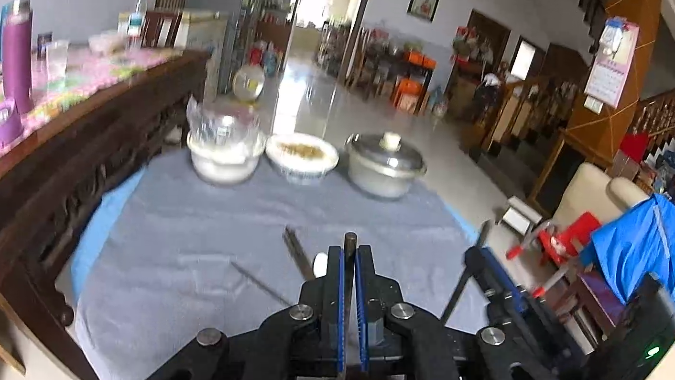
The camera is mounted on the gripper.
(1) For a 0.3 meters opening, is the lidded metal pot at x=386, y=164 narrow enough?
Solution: Yep
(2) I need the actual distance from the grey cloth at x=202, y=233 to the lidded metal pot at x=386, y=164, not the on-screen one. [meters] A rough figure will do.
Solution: 0.43 meters
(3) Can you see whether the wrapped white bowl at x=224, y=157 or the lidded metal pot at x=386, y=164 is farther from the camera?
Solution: The lidded metal pot
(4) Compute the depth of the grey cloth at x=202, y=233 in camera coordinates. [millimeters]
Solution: 463 millimeters
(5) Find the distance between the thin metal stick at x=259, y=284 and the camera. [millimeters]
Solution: 416 millimeters
